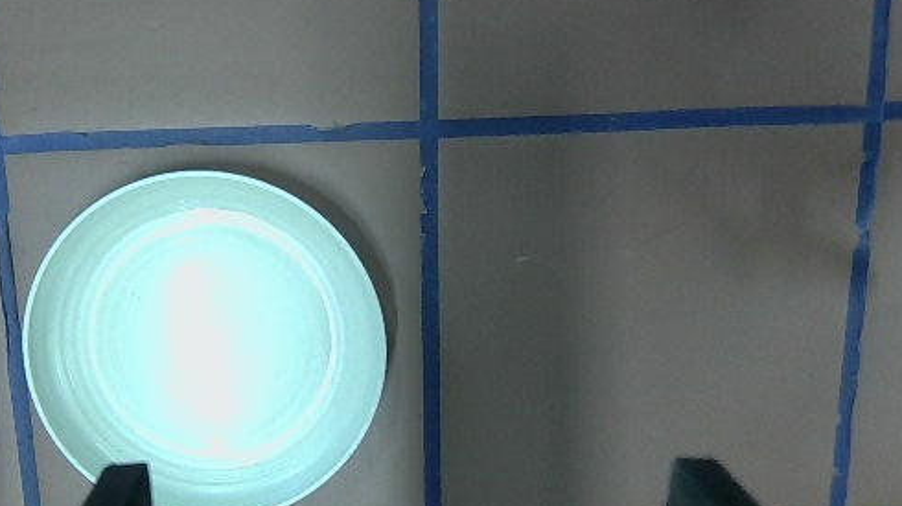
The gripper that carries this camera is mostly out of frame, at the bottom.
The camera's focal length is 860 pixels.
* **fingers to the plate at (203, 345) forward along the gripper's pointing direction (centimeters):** 31.6
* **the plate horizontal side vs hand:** left
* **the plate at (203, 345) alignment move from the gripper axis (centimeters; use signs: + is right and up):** [-9.9, -6.5]
